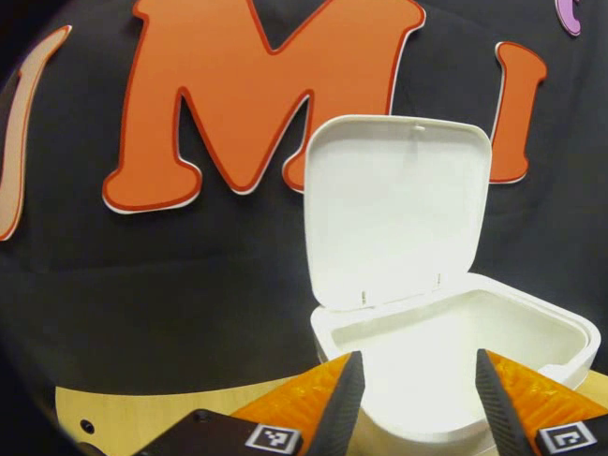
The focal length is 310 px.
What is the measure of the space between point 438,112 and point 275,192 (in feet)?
0.889

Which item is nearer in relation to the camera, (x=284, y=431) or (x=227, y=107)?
(x=284, y=431)

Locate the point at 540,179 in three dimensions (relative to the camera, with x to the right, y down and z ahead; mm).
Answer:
(493, -125, 487)

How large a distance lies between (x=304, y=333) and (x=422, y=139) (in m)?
0.332

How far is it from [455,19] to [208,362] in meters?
0.690

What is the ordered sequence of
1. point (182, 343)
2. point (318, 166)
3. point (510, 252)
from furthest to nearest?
point (510, 252)
point (182, 343)
point (318, 166)

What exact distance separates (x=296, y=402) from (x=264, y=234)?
263 mm

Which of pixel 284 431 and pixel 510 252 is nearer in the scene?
pixel 284 431

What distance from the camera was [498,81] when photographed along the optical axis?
39.3 cm

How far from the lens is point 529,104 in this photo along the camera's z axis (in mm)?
414

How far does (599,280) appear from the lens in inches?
17.07

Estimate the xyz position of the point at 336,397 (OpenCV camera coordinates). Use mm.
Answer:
(6, 75, 101)

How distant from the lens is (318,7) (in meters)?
0.274

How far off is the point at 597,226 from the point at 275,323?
0.713 m

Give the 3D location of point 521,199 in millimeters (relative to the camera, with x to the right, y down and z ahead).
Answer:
(430, -67, 485)

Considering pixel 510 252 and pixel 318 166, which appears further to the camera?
pixel 510 252

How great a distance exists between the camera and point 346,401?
0.333 ft

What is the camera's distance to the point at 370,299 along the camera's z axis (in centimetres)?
28.8

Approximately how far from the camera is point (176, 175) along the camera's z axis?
11.57 inches

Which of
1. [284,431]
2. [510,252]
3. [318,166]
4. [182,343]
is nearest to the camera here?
[284,431]

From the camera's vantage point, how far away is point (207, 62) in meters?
0.262

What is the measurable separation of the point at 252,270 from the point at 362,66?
12.14 inches

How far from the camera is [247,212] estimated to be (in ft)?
1.101
